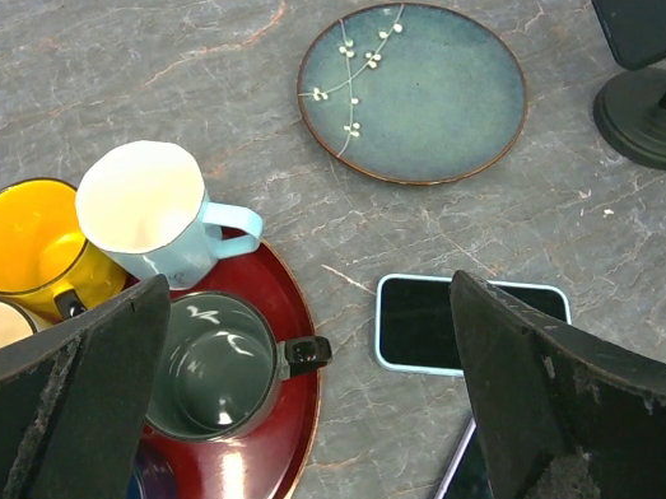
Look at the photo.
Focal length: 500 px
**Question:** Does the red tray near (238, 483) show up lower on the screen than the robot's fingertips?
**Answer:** yes

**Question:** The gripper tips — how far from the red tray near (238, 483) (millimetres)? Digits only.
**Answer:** 262

